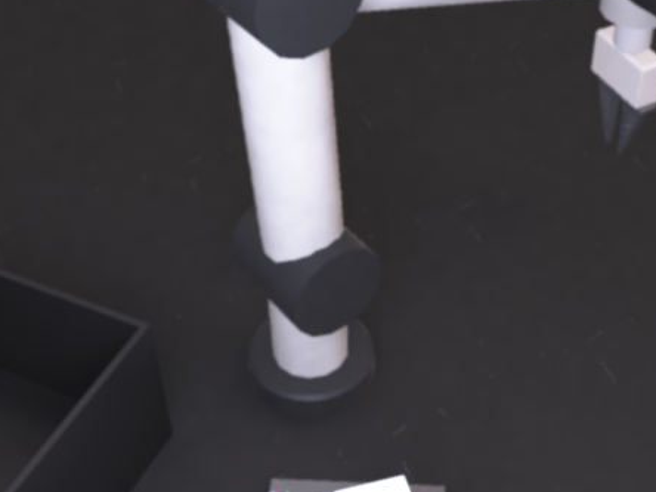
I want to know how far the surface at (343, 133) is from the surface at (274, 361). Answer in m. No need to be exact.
0.4 m

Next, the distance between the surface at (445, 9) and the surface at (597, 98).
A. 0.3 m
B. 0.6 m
A

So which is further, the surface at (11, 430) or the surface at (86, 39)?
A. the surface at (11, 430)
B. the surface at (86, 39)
B

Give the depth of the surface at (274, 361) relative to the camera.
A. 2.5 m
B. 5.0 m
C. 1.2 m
C

